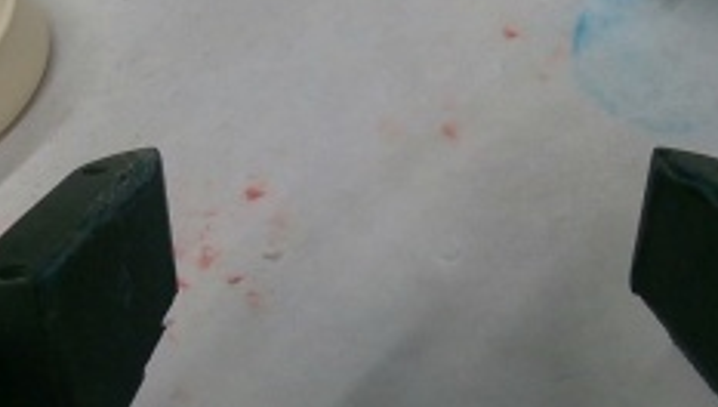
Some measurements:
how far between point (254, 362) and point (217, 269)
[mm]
24mm.

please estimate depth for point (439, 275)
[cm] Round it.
13cm.

